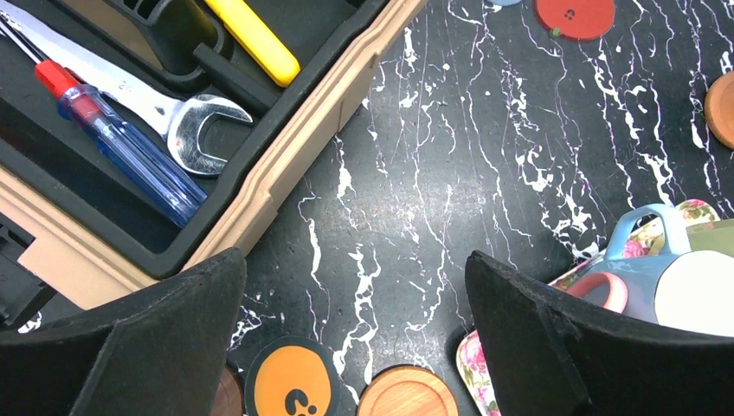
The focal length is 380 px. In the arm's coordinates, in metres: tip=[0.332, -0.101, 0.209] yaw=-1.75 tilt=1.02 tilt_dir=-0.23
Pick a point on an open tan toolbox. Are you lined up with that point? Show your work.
Open tan toolbox: at (290, 160)
Where the gripper would land if lowered vertically: (337, 261)
Error right in the picture ≈ -0.028 m
Error up in the picture ≈ 0.045 m
Picture right, in the arm's axes = (cos(yaw), sin(yaw)) = (cos(-1.75), sin(-1.75)) = (-0.178, -0.984)
Picture up, in the arm's axes = (-sin(yaw), cos(yaw)) = (0.984, -0.178)
Move = error right × picture right + error up × picture up = -0.028 × (-0.178, -0.984) + 0.045 × (0.984, -0.178) = (0.049, 0.020) m
Target = tip + move = (0.332, -0.101) + (0.049, 0.020) = (0.381, -0.081) m
Length of the move = √(0.049² + 0.020²) = 0.053 m
Lined up (within 0.02 m)? 0.053 ≥ 0.02, so no
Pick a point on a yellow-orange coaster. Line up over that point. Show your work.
Yellow-orange coaster: at (290, 384)
Where the gripper would land if lowered vertically: (337, 261)
Error right in the picture ≈ -0.039 m
Error up in the picture ≈ -0.106 m
Picture right, in the arm's axes = (cos(yaw), sin(yaw)) = (cos(-1.75), sin(-1.75)) = (-0.178, -0.984)
Picture up, in the arm's axes = (-sin(yaw), cos(yaw)) = (0.984, -0.178)
Move = error right × picture right + error up × picture up = -0.039 × (-0.178, -0.984) + (-0.106) × (0.984, -0.178) = (-0.097, 0.057) m
Target = tip + move = (0.332, -0.101) + (-0.097, 0.057) = (0.235, -0.044) m
Length of the move = √((-0.097)² + 0.057²) = 0.113 m
Already lined up (within 0.02 m)? 0.113 ≥ 0.02, so no
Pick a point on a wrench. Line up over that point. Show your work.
Wrench: at (186, 121)
Where the gripper would land if lowered vertically: (337, 261)
Error right in the picture ≈ -0.090 m
Error up in the picture ≈ 0.075 m
Picture right, in the arm's axes = (cos(yaw), sin(yaw)) = (cos(-1.75), sin(-1.75)) = (-0.178, -0.984)
Picture up, in the arm's axes = (-sin(yaw), cos(yaw)) = (0.984, -0.178)
Move = error right × picture right + error up × picture up = -0.090 × (-0.178, -0.984) + 0.075 × (0.984, -0.178) = (0.090, 0.075) m
Target = tip + move = (0.332, -0.101) + (0.090, 0.075) = (0.422, -0.026) m
Length of the move = √(0.090² + 0.075²) = 0.117 m
Already lined up (within 0.02 m)? 0.117 ≥ 0.02, so no
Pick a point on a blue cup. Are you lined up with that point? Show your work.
Blue cup: at (646, 282)
Where the gripper would land if lowered vertically: (337, 261)
Error right in the picture ≈ 0.208 m
Error up in the picture ≈ -0.014 m
Picture right, in the arm's axes = (cos(yaw), sin(yaw)) = (cos(-1.75), sin(-1.75)) = (-0.178, -0.984)
Picture up, in the arm's axes = (-sin(yaw), cos(yaw)) = (0.984, -0.178)
Move = error right × picture right + error up × picture up = 0.208 × (-0.178, -0.984) + (-0.014) × (0.984, -0.178) = (-0.051, -0.202) m
Target = tip + move = (0.332, -0.101) + (-0.051, -0.202) = (0.281, -0.303) m
Length of the move = √((-0.051)² + (-0.202)²) = 0.208 m
Lined up (within 0.02 m)? 0.208 ≥ 0.02, so no
